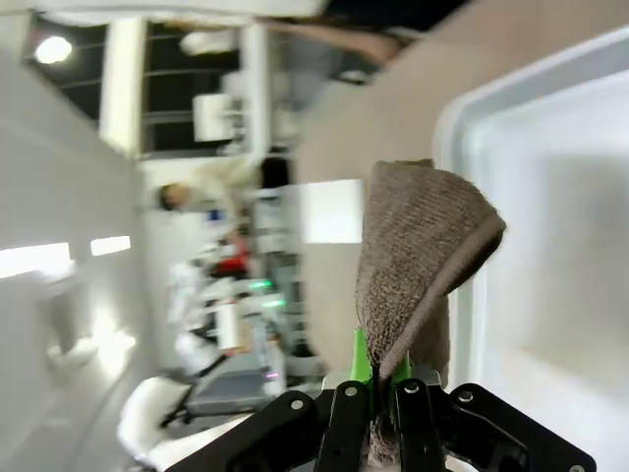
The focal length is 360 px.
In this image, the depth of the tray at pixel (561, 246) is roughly 0.221 m.
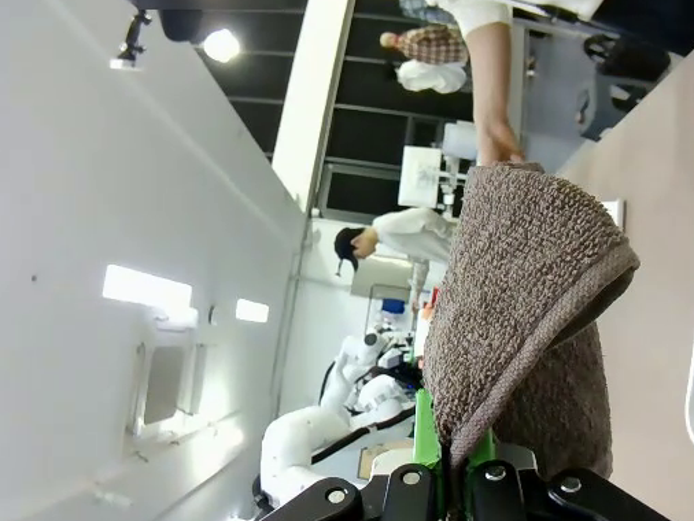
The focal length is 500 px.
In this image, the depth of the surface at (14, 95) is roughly 1.552 m.
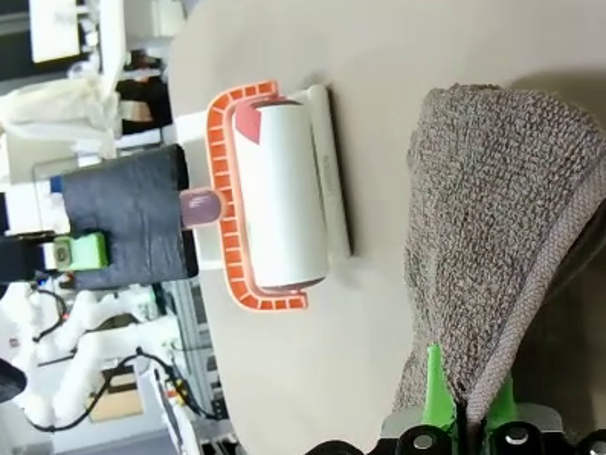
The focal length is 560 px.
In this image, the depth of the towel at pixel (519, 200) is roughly 0.120 m.
